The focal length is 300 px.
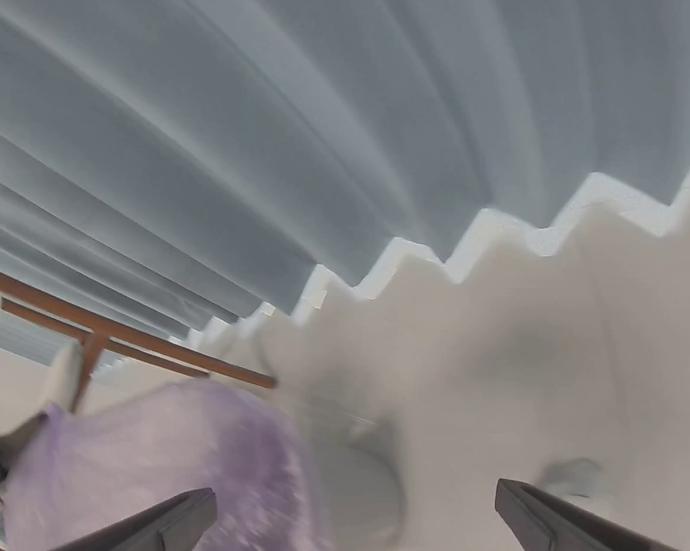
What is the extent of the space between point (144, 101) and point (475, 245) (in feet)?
1.783

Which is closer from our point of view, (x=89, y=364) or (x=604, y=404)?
(x=604, y=404)

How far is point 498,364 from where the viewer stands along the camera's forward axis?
15.60 inches

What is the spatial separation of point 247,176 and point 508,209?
412 mm

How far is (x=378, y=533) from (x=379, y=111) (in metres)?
0.546

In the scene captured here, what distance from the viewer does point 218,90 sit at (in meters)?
0.370

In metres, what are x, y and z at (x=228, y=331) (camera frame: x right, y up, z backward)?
(-0.368, -0.166, -0.912)

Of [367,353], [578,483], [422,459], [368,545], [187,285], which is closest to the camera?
[578,483]

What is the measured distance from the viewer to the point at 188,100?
1.164ft

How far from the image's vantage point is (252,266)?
24.63 inches

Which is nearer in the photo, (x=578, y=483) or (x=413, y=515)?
(x=578, y=483)

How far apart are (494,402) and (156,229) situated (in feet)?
2.032

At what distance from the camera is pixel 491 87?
30.2 cm

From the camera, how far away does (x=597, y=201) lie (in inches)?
16.27

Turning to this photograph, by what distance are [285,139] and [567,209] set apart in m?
0.446

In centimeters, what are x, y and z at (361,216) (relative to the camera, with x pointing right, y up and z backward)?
(2.9, 10.7, -56.2)

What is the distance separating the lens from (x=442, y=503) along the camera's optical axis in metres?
0.335

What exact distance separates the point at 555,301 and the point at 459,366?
0.176m

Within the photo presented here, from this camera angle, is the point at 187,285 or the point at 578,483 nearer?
the point at 578,483

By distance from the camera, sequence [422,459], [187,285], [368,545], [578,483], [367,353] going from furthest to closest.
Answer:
1. [187,285]
2. [367,353]
3. [422,459]
4. [368,545]
5. [578,483]

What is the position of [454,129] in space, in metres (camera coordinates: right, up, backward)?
(0.150, 0.212, -0.407)

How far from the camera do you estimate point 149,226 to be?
0.496 meters

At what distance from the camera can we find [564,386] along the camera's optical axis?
0.323 meters
